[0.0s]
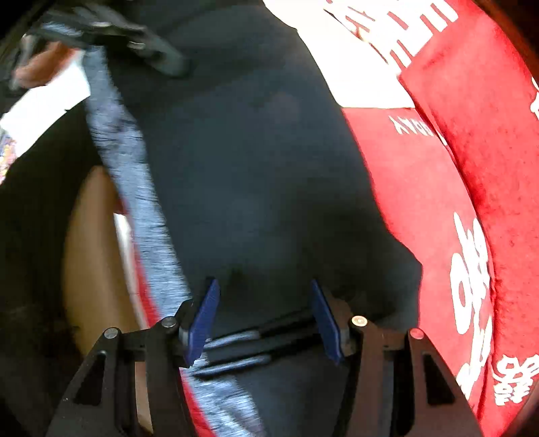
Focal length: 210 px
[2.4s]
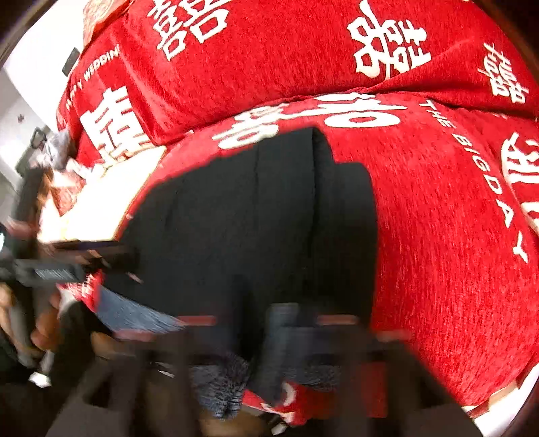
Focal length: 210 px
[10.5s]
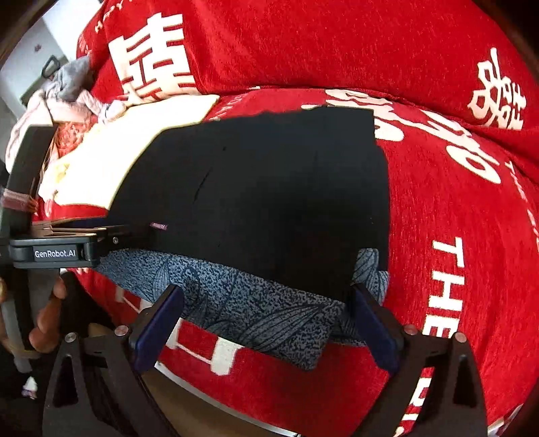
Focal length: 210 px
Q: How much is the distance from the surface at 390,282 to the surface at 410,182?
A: 11.2 cm
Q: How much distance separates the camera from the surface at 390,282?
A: 13.8 cm
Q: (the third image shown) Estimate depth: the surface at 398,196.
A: 16.9 cm
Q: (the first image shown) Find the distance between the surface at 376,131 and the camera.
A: 21.6 cm
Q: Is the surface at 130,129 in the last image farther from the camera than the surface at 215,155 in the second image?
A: yes
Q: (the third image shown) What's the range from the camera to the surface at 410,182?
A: 17.3 cm
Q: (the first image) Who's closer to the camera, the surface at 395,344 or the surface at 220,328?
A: the surface at 395,344
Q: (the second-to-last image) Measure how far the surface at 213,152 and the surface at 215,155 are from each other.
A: 1.8 cm
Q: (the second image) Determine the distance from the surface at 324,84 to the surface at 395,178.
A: 29.0 cm
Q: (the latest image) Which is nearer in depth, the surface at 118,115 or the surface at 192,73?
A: the surface at 192,73
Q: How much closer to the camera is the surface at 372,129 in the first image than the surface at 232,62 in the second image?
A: 11.2 cm
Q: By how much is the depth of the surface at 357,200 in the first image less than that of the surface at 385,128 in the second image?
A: 7.4 cm
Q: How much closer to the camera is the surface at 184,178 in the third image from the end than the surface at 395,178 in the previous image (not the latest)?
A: 2.8 cm
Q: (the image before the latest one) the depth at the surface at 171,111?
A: 45.4 cm
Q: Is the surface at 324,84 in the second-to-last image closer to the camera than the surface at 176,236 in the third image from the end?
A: no
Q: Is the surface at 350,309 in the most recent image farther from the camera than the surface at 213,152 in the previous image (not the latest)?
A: no
